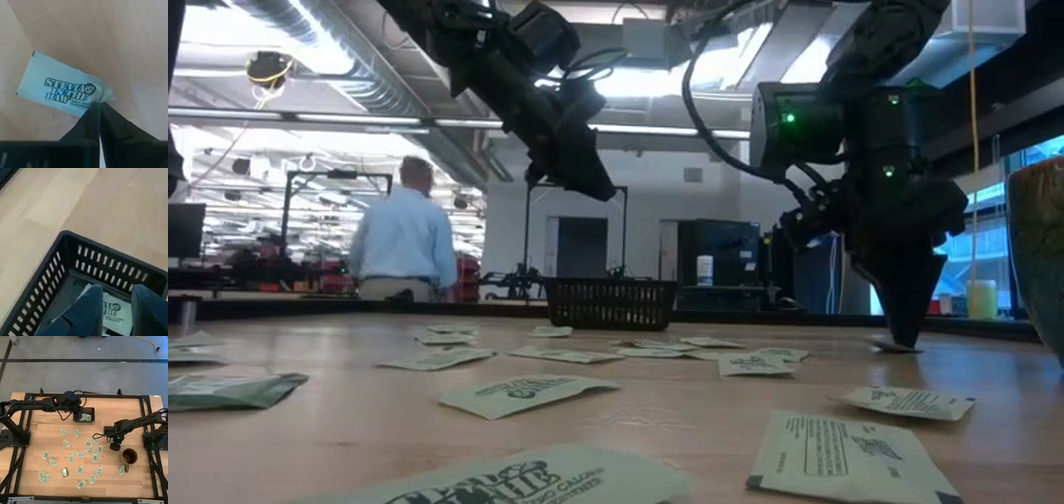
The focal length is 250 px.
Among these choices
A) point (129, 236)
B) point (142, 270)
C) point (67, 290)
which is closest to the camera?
point (142, 270)

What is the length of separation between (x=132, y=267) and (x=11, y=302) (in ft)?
0.422

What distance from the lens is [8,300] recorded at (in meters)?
0.260

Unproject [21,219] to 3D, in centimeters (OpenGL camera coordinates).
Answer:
(-7.7, 4.1, -31.1)

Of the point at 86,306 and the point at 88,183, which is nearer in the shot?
the point at 86,306

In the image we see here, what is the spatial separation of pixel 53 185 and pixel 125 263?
0.166 metres

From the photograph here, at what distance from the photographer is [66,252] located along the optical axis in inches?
10.06

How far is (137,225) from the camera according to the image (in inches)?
12.48

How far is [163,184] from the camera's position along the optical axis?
0.355 metres

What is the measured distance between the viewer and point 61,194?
1.100ft

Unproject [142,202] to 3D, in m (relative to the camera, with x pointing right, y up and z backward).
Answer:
(0.079, 0.066, -0.336)

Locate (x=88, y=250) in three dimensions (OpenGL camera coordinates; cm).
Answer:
(0.4, 0.1, -24.5)

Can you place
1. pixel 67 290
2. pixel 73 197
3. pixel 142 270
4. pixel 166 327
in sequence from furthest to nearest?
pixel 73 197 > pixel 67 290 > pixel 142 270 > pixel 166 327

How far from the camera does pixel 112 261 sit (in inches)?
9.60

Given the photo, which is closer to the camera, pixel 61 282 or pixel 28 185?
pixel 61 282

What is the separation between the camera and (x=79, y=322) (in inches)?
2.76

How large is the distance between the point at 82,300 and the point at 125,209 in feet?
0.847

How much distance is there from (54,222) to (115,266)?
0.108 meters

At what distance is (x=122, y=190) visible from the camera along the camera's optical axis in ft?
1.132

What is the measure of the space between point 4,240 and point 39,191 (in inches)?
3.38

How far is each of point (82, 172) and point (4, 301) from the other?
0.207 meters

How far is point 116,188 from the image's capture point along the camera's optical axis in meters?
0.347
